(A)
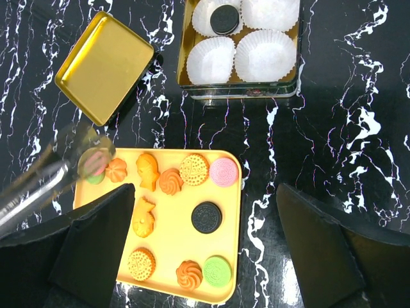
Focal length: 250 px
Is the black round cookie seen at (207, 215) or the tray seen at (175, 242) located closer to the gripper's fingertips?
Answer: the black round cookie
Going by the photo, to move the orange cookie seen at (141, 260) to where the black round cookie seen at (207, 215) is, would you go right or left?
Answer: right
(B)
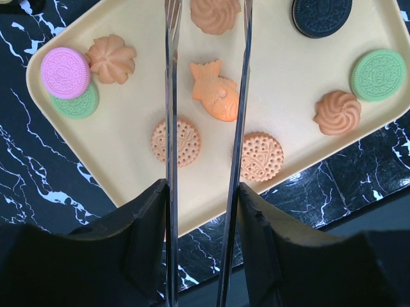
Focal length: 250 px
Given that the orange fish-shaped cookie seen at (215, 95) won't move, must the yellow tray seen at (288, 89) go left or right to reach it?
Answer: left
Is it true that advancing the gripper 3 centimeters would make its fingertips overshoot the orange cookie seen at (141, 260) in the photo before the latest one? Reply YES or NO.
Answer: NO
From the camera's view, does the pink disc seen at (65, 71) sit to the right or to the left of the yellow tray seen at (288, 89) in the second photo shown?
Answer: left
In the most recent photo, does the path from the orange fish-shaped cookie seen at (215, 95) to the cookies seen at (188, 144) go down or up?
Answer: down
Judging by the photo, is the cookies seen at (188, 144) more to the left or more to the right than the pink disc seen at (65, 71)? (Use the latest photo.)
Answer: right
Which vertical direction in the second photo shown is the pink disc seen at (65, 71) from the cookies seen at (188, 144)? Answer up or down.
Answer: up
